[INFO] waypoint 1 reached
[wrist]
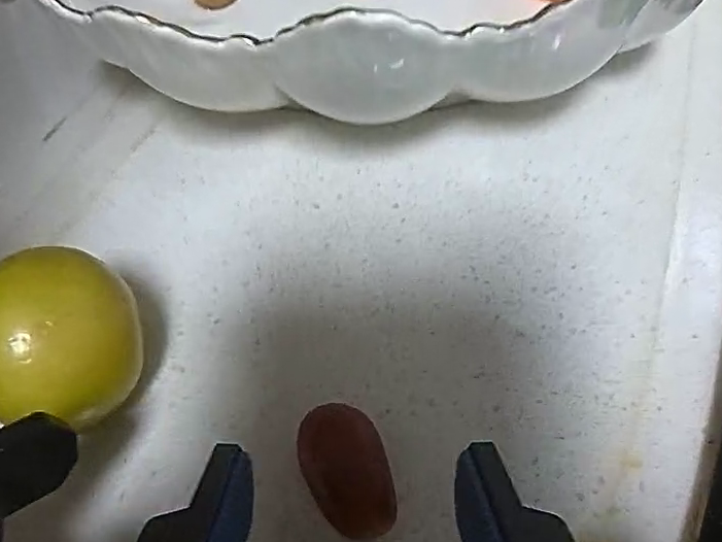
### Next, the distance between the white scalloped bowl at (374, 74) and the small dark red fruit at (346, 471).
94 millimeters.

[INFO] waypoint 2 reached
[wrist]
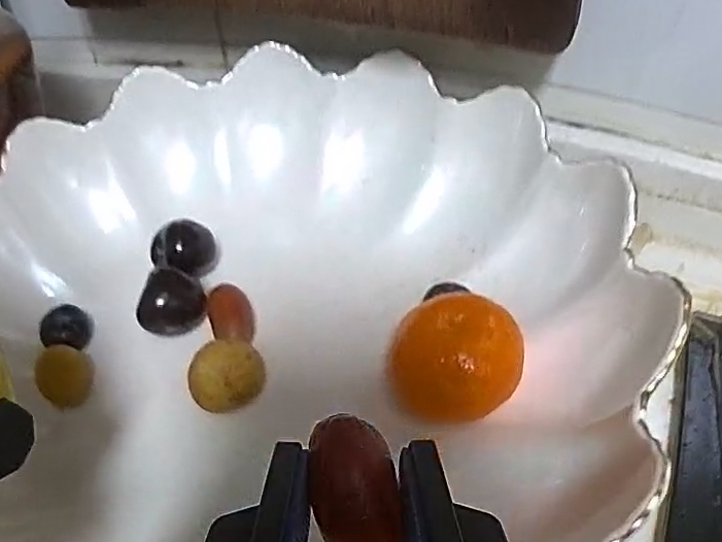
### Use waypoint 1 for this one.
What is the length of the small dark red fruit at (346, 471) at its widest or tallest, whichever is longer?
32 millimeters.

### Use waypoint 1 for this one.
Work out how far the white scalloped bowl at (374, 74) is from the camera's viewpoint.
151 millimeters.

